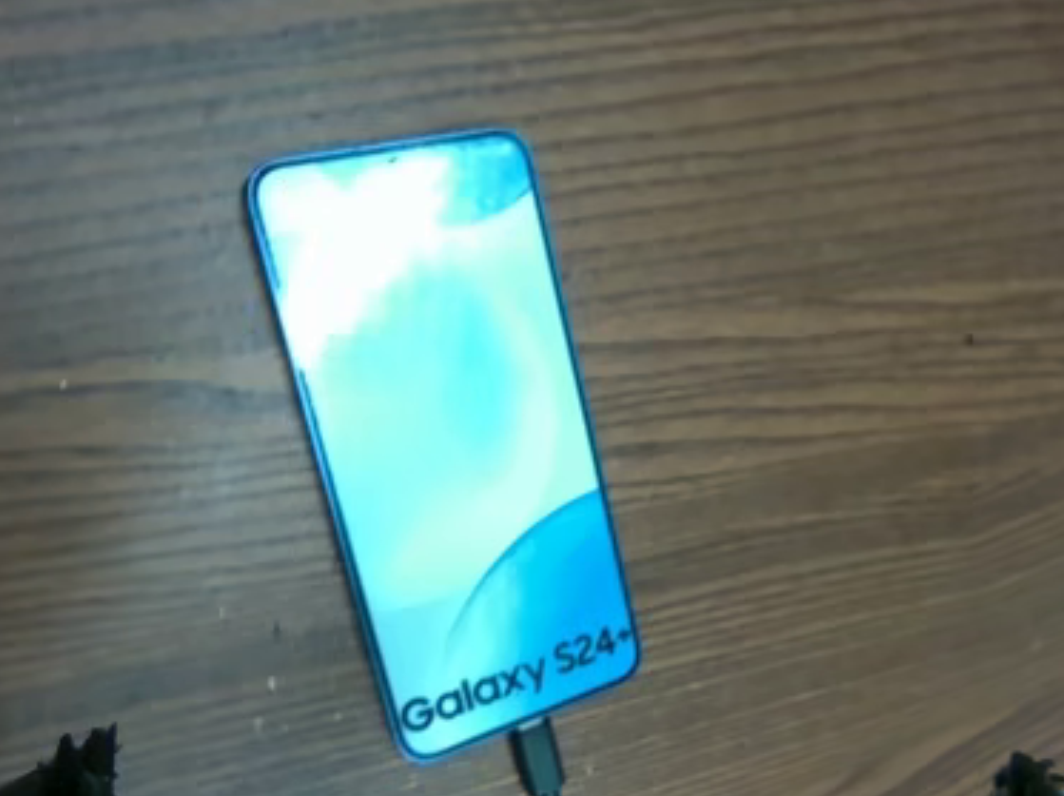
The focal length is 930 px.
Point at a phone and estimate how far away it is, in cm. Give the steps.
Location: (400, 229)
Edges: (381, 145), (517, 723)
Size in pixels = sqrt((517 - 381)**2 + (723 - 145)**2) = 594 px
Real size ~ 15.8 cm
Depth = focal length * real size / size in pixels = 930 * 15.8 / 594 = 24.7 cm
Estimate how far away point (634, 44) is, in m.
0.272
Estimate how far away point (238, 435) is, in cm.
23.1
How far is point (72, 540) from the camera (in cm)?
21.6
